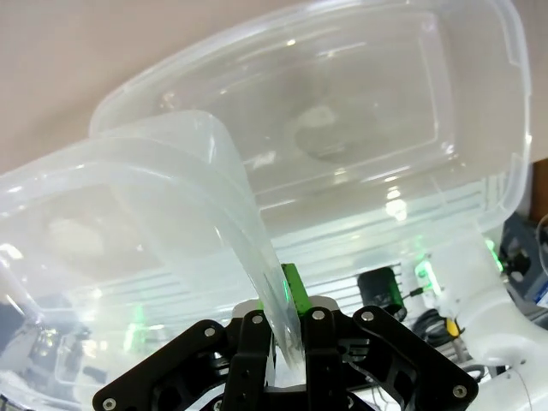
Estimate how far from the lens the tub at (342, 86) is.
10.4 inches.

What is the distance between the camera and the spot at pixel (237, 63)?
10.0 inches.

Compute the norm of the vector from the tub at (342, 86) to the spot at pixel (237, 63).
3.8 inches.

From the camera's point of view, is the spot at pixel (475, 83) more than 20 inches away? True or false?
False.

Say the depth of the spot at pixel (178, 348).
3.6 inches.

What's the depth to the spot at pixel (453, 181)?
12.4 inches.

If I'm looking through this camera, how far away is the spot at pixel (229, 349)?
3.9 inches.

